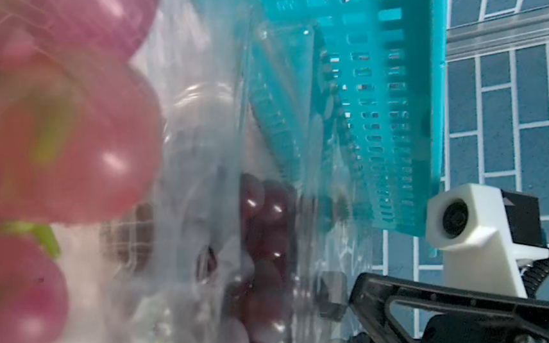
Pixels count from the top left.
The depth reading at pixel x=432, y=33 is 7.8 in.
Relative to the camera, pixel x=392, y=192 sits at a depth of 13.1 in.
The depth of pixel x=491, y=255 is 9.6 in.
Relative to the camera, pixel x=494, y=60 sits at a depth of 30.7 in.
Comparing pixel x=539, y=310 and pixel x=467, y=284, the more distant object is pixel x=467, y=284.
